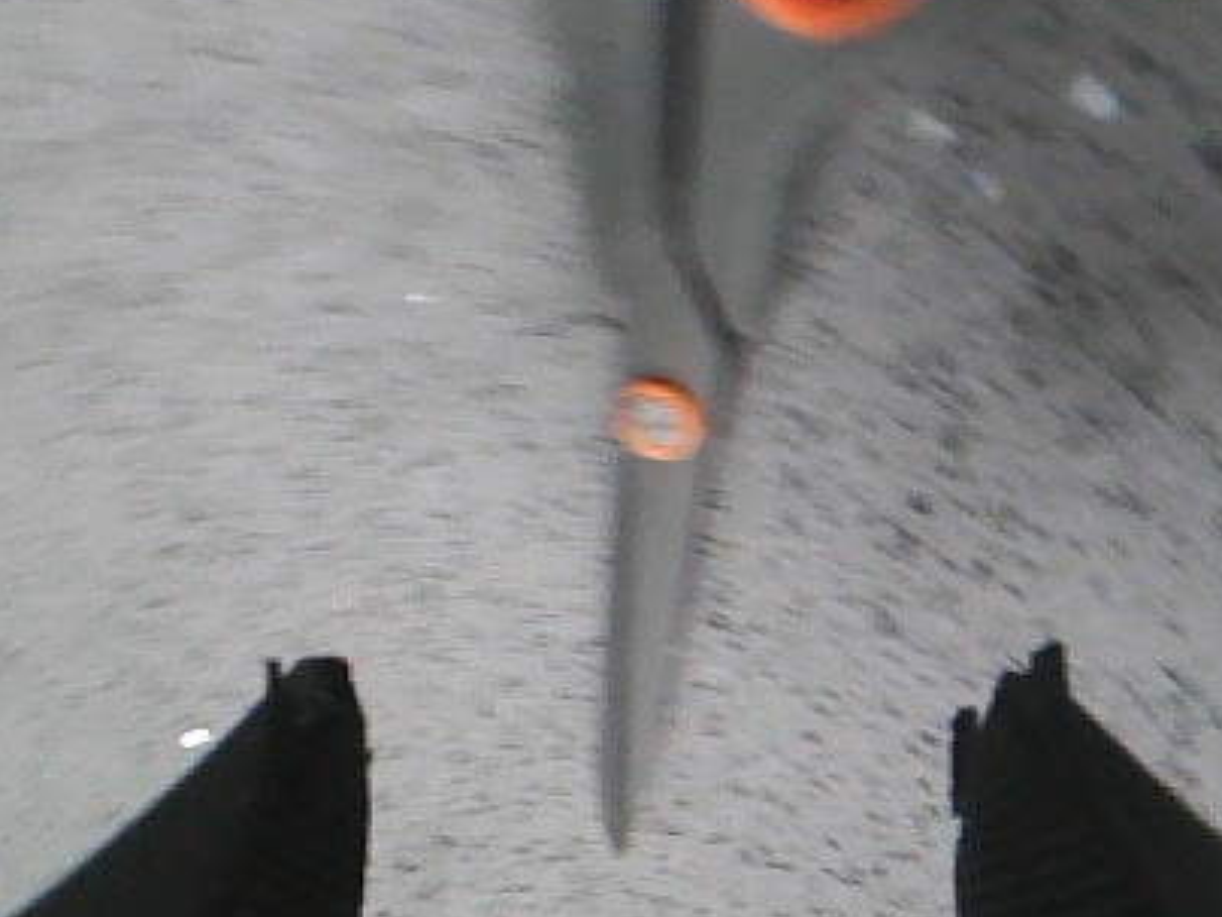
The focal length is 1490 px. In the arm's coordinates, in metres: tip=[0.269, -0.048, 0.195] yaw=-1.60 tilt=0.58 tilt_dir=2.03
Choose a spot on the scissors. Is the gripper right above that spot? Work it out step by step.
Scissors: pixel (706, 43)
Spot straight below the gripper: (984, 340)
Offset right in the image ≈ -0.039 m
Offset up in the image ≈ 0.025 m
Image right, in the arm's axes = (cos(yaw), sin(yaw)) = (cos(-1.60), sin(-1.60)) = (-0.029, -1.000)
Image up, in the arm's axes = (-sin(yaw), cos(yaw)) = (1.000, -0.029)
Move = offset right × image right + offset up × image up = -0.039 × (-0.029, -1.000) + 0.025 × (1.000, -0.029) = (0.026, 0.038) m
Goal = tip + move = (0.269, -0.048) + (0.026, 0.038) = (0.295, -0.010) m
Length of the move = √(0.026² + 0.038²) = 0.046 m
Lined up (within 0.02 m)? 0.046 ≥ 0.02, so no
